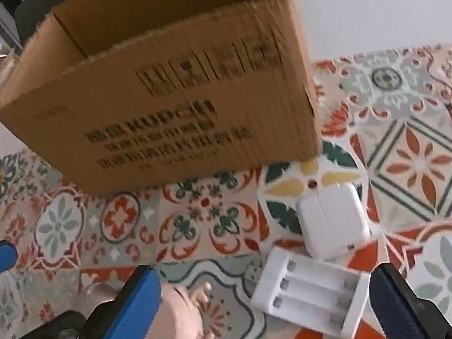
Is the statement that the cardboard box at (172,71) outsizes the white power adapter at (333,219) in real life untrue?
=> no
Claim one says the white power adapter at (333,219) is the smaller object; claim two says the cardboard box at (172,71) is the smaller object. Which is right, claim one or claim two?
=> claim one
